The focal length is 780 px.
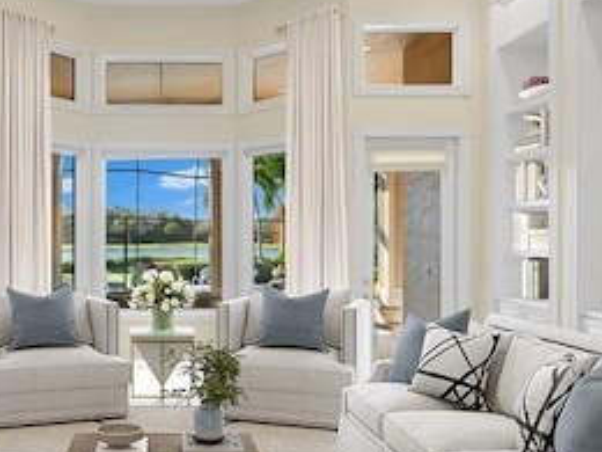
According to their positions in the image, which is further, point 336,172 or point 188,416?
point 336,172

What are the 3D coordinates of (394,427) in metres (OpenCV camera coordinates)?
(0.38, 0.86, 3.43)

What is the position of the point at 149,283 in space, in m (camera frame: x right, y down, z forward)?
(-1.09, 0.41, 5.47)

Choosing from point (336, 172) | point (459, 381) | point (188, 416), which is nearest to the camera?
point (459, 381)

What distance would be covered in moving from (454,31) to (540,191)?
1.47 metres

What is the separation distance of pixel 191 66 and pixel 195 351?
4155mm

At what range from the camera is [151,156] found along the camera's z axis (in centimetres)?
677

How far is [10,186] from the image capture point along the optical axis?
5.77 metres

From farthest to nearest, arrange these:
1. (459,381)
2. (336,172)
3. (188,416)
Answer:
1. (336,172)
2. (188,416)
3. (459,381)

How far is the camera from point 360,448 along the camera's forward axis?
12.8ft

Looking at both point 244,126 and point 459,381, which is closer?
point 459,381

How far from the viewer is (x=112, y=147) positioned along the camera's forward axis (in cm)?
666

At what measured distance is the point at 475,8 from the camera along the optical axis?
639 cm

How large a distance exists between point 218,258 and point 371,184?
1504 millimetres

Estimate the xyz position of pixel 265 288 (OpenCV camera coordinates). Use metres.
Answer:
(-0.27, 0.45, 5.61)

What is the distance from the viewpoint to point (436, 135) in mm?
6347

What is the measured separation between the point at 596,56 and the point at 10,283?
427cm

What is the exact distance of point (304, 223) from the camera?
628 centimetres

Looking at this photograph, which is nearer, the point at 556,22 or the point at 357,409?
the point at 357,409

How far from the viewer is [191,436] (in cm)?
317

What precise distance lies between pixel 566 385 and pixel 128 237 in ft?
15.0

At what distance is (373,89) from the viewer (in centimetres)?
629

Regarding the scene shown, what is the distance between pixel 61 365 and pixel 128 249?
2.03m
